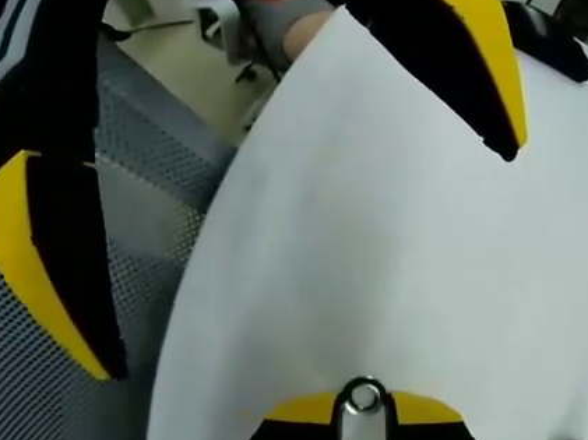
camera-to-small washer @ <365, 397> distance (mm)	110
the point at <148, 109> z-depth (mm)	124
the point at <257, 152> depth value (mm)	163
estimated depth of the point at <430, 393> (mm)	104
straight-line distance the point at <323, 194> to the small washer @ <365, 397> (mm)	98
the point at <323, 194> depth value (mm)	146
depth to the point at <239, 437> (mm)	113
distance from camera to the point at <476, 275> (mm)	117
